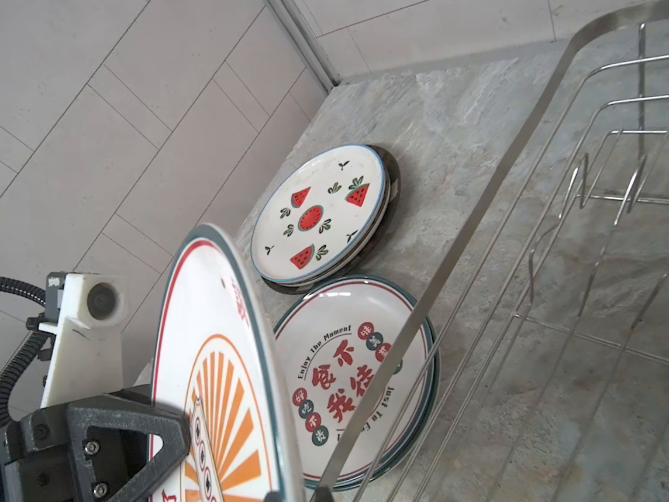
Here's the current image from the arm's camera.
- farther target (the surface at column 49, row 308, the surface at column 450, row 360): the surface at column 450, row 360
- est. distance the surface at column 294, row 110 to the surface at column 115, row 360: 64.6cm
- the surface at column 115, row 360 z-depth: 23.7cm
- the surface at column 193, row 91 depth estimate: 66.6cm
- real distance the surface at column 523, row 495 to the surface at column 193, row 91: 67.6cm
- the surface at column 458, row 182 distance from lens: 46.6cm
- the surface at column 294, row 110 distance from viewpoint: 79.6cm
